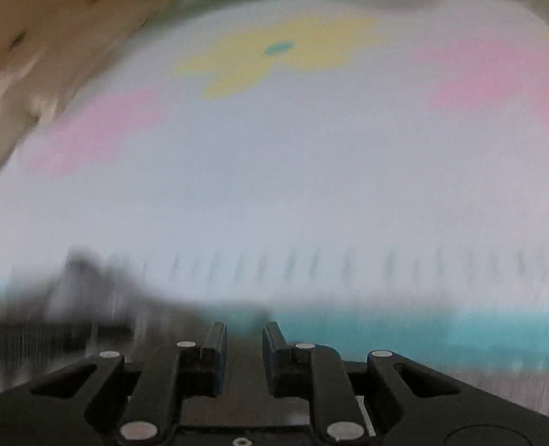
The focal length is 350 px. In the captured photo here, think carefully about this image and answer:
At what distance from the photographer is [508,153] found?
230 mm

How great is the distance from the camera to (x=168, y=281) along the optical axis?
236 millimetres

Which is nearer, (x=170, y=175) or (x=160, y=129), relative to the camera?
(x=170, y=175)

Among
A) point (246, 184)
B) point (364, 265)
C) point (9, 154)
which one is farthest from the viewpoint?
point (9, 154)

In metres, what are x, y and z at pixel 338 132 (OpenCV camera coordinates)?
(0.056, -0.079, 0.296)

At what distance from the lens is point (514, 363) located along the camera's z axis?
0.14 m

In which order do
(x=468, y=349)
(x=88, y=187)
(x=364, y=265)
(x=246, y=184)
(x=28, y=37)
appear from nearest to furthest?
(x=468, y=349), (x=364, y=265), (x=246, y=184), (x=88, y=187), (x=28, y=37)

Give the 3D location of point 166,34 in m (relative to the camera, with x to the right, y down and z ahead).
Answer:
(-0.226, -0.417, 0.664)

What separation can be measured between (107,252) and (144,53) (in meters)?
0.52

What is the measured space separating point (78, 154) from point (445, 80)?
45.7 cm

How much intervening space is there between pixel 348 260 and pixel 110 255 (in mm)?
194

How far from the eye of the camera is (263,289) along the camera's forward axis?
21.3 cm

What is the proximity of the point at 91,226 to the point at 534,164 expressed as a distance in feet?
1.29

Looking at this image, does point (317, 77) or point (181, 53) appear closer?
point (317, 77)

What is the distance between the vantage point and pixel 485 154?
0.773ft

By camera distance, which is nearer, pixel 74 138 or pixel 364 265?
pixel 364 265

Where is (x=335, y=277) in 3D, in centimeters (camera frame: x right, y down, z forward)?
(3.7, 3.2, 20.5)

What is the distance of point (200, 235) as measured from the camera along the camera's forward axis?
25.9 centimetres

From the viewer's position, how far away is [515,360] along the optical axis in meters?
0.14

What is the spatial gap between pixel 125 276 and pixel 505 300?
259 millimetres

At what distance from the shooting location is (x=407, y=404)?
2.39 inches

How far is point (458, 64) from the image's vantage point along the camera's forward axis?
32.8 cm

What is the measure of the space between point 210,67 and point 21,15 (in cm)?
95.8
